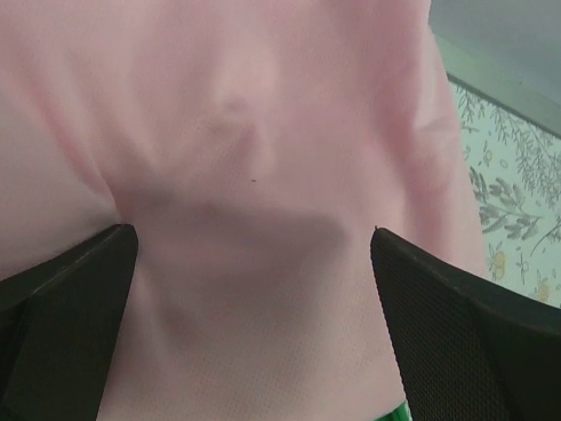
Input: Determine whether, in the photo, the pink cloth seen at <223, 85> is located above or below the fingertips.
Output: In the photo, the pink cloth seen at <223, 85> is above the fingertips.
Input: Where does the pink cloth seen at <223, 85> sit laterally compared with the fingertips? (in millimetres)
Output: Best guess: 10 mm left.
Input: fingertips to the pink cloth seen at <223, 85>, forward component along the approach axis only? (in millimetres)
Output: 48 mm in the pointing direction.
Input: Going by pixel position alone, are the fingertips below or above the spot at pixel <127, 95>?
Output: In the photo, the fingertips are below the spot at pixel <127, 95>.
